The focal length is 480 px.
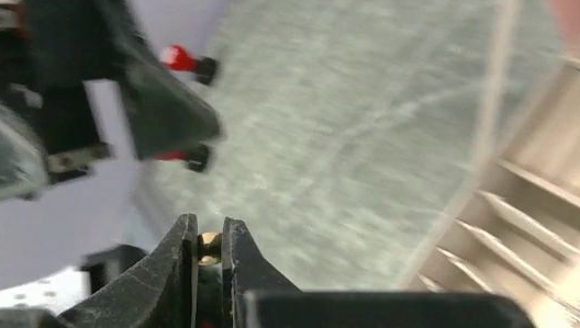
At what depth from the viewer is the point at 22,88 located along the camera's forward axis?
0.233 metres

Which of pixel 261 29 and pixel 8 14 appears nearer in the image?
pixel 8 14

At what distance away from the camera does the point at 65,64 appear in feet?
0.786

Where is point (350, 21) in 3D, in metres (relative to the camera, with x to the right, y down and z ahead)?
(0.062, -0.150, 0.513)

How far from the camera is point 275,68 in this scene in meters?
0.590

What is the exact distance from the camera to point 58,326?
33 mm

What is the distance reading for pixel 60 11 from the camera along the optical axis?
241mm

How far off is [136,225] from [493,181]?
606 mm

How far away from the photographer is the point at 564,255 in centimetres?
25.5

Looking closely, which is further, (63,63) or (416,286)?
(416,286)

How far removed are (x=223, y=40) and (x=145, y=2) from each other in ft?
0.405

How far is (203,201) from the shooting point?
63.2 centimetres

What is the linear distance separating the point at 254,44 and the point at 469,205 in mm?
421

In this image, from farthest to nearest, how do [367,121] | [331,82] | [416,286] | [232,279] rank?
1. [331,82]
2. [367,121]
3. [416,286]
4. [232,279]

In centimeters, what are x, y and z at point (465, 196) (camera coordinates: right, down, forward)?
(10.0, 1.9, 28.8)

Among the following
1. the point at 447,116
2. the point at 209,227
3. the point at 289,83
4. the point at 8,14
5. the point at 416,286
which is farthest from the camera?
the point at 209,227

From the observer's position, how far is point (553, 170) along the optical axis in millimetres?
273

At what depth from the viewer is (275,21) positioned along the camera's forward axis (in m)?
0.615

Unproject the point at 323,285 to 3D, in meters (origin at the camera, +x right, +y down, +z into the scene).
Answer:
(0.030, 0.114, 0.453)

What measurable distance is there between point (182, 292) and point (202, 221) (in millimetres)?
540

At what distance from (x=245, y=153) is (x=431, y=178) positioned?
255 millimetres

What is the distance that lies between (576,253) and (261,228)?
1.096 feet

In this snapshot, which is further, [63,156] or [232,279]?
[63,156]
